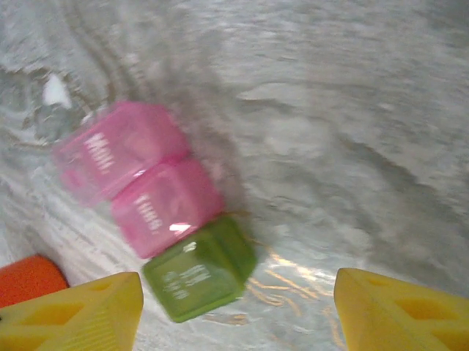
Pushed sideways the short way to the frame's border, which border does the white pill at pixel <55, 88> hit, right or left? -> left
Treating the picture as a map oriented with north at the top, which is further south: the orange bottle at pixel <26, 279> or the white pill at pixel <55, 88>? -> the orange bottle
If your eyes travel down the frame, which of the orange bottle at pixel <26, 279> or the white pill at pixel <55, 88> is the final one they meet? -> the orange bottle
